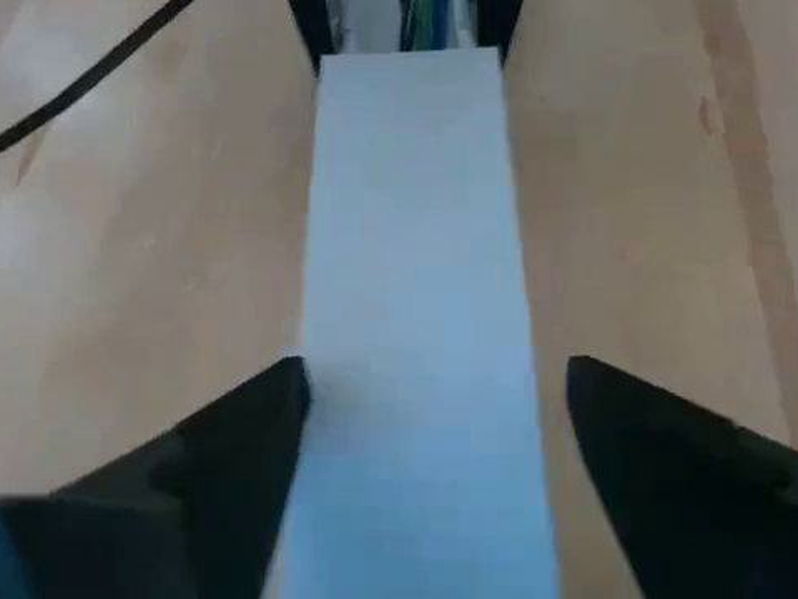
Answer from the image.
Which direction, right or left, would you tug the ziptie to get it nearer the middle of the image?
right

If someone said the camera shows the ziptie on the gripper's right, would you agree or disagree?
disagree

